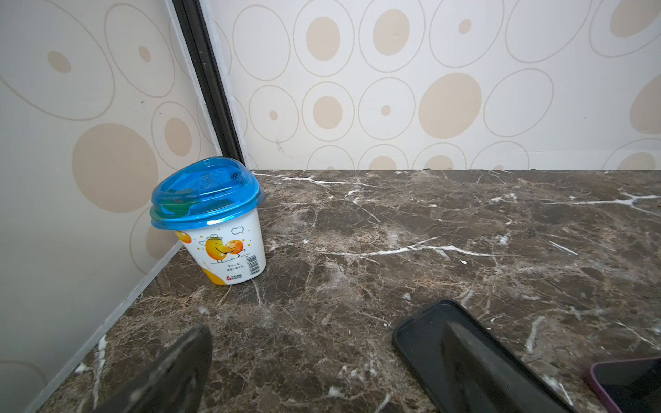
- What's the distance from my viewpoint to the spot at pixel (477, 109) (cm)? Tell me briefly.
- About 41.5 cm from the camera.
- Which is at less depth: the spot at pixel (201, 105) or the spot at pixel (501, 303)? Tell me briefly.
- The spot at pixel (501, 303), by the look of it.
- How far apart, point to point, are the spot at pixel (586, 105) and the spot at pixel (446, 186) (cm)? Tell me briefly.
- Roughly 26.8 cm.
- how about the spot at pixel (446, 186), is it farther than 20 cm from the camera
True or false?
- true
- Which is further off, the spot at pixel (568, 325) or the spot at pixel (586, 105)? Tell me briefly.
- It's the spot at pixel (586, 105).
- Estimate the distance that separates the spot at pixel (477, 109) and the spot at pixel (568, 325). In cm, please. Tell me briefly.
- Approximately 34.2 cm.
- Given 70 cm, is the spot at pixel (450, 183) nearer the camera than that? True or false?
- true
